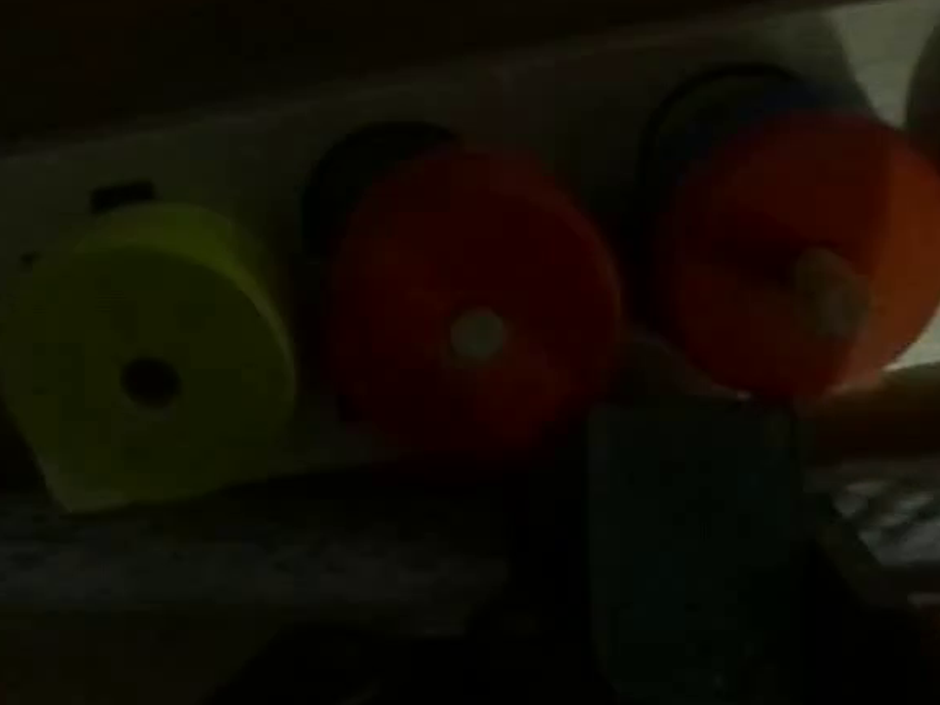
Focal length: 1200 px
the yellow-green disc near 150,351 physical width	1.4 inches
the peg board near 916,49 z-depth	6.1 inches
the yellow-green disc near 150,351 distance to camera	5.7 inches
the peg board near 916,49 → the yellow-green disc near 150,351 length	4.1 inches
